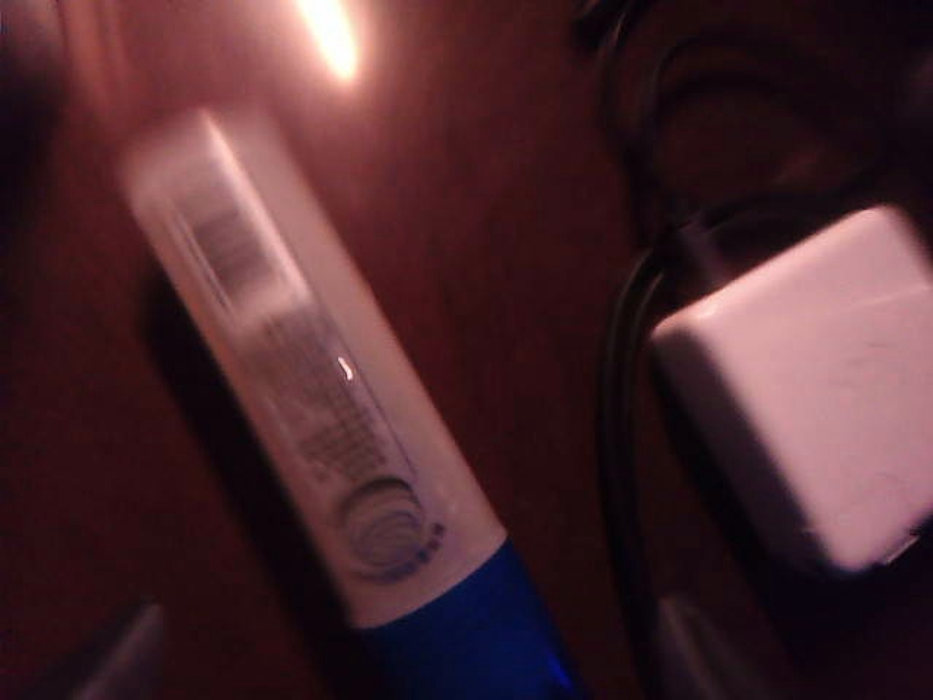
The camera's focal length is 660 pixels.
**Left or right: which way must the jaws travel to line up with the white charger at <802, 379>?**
right

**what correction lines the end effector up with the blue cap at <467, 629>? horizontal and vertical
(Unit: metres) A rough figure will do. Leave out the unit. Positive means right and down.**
0.01, 0.04

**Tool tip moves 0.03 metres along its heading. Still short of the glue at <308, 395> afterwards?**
yes

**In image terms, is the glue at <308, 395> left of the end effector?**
yes

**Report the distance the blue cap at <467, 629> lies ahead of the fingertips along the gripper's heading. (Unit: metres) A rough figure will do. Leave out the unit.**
0.02

